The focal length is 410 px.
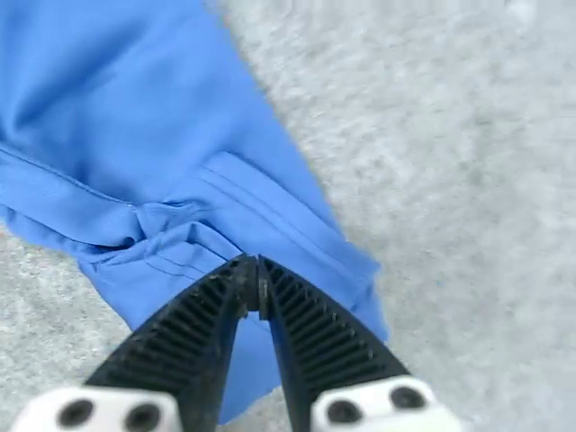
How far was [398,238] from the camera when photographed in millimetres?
235

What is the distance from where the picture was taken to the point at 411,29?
20.0cm

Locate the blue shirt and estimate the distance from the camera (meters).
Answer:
[143, 134], 0.195 meters

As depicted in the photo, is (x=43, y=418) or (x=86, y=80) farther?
(x=86, y=80)

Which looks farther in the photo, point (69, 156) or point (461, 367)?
point (461, 367)

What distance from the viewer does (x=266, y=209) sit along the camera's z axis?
211mm

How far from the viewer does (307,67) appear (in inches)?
7.82

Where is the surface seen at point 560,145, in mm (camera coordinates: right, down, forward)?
(156, -37, 230)

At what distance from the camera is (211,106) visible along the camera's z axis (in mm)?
196

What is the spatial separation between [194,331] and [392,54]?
6.57 inches

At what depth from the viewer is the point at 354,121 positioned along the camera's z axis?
21.0 centimetres

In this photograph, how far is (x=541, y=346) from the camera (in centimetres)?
27.5

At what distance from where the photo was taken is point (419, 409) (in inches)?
2.97

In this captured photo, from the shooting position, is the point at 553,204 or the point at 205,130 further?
the point at 553,204

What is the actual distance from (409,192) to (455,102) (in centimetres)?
5.2

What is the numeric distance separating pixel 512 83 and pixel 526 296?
13.3 cm

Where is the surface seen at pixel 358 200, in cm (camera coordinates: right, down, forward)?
(4.2, -0.6, 22.3)

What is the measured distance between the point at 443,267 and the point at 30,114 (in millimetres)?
231
